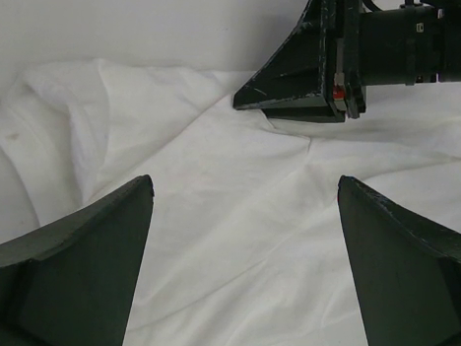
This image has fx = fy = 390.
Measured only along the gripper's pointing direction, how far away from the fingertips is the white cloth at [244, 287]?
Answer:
1.9 cm
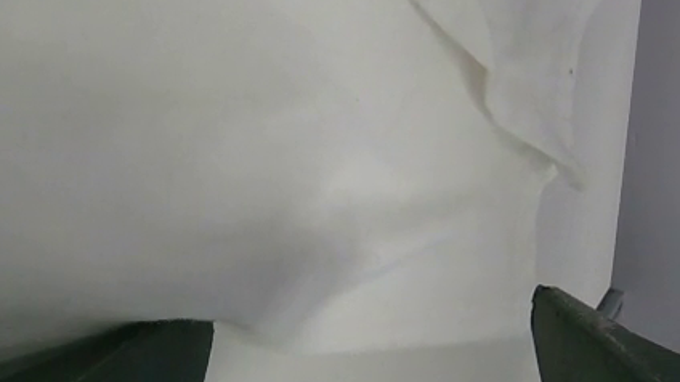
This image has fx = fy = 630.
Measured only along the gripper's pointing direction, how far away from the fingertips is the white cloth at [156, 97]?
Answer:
1.5 cm
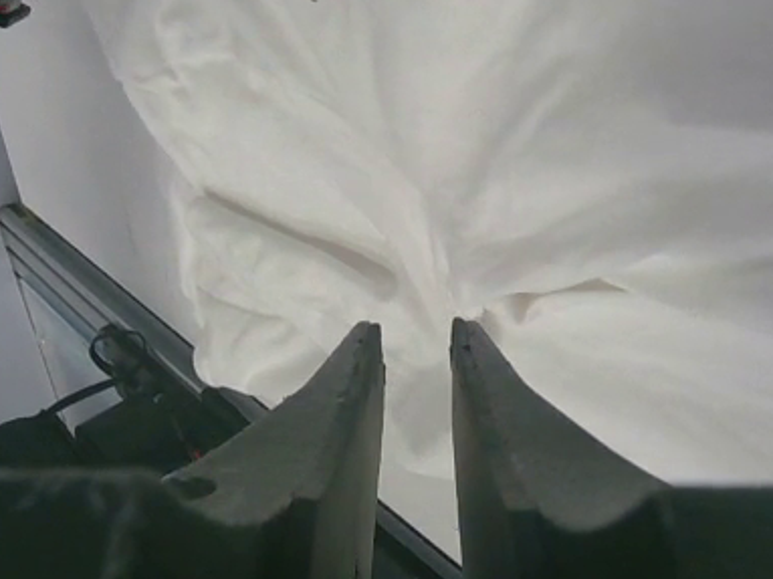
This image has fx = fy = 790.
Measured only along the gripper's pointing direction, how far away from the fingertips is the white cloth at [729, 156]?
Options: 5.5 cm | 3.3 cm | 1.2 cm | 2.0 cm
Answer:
5.5 cm
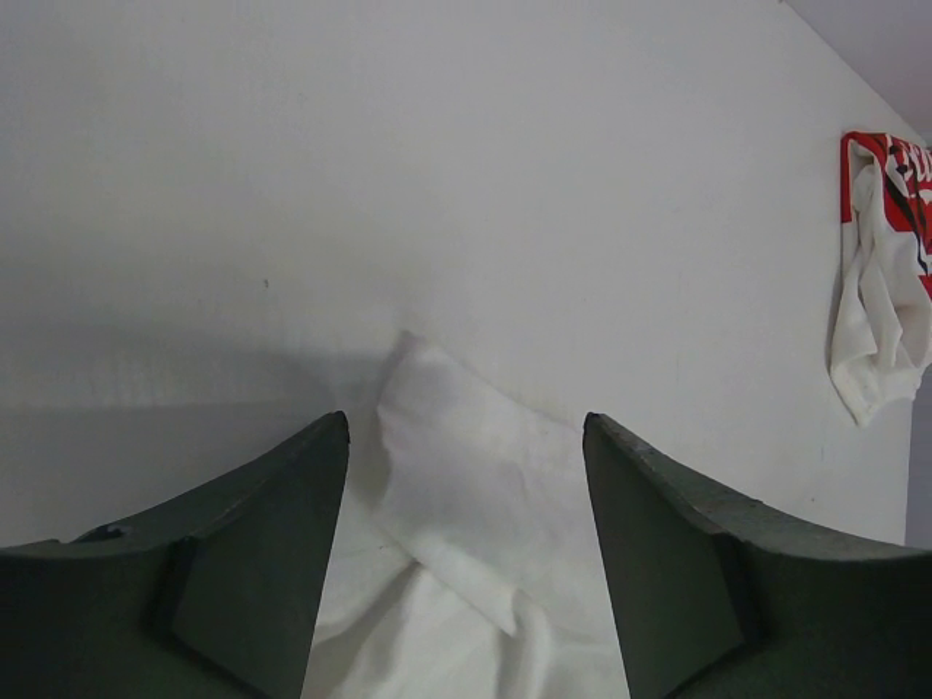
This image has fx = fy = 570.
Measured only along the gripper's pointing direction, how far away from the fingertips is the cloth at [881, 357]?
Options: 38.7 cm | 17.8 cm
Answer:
17.8 cm
